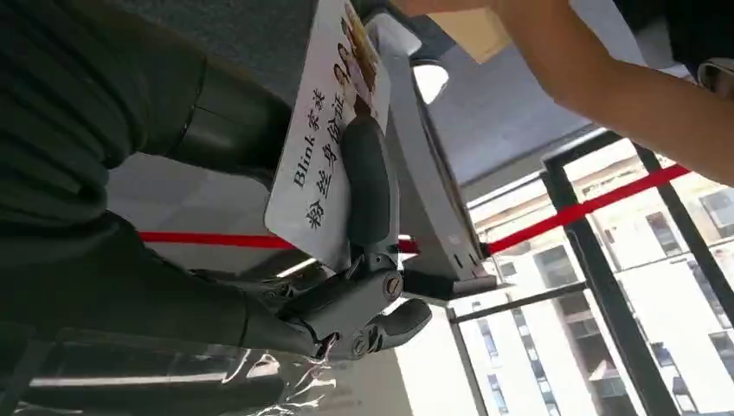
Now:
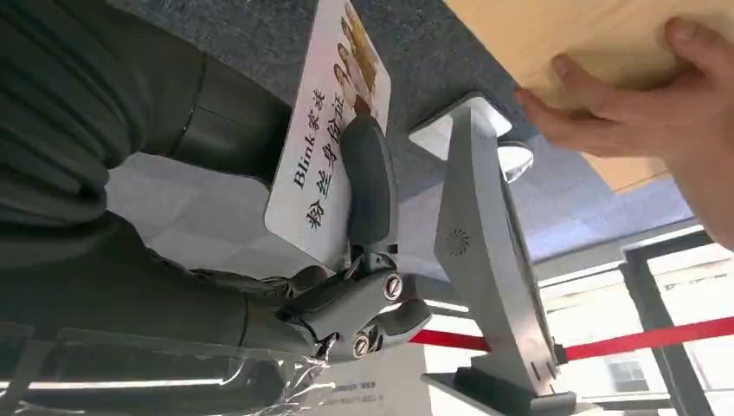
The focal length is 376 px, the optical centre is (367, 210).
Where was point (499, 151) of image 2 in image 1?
[415, 70]
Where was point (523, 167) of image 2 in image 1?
[442, 86]
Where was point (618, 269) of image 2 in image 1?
[540, 178]
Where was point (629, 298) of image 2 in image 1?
[552, 202]
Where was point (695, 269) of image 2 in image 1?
[607, 170]
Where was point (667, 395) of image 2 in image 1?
[584, 277]
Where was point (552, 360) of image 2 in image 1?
[476, 254]
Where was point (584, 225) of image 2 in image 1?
[506, 140]
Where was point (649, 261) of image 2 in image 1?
[566, 166]
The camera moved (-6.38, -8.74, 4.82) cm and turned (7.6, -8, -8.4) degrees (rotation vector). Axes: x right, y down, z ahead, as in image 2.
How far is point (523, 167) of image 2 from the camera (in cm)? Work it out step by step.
Same point in image 1: (442, 86)
Lens distortion: small
Without the rotation = (442, 86) rotated by (-7.6, 8, 8.4) degrees = (509, 151)
Disparity in y = 151 - 167 = -16 px
Pixels from centre = 151 - 210 = -59 px
Depth = (focal length * move down - pixels from centre * move ahead) / disparity = (376 * (-8.74) - (-59) * 4.82) / (-16) = (-3286.24 - (-284.38)) / (-16) = -3001.86 / (-16) = 187.6 cm
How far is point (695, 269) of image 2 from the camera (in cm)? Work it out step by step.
Same point in image 1: (607, 170)
Lens distortion: small
Without the rotation = (607, 170) rotated by (-7.6, 8, 8.4) degrees = (689, 262)
Disparity in y = 262 - 269 = -7 px, too small to triangulate
Depth by eye ≈ 296.2 cm
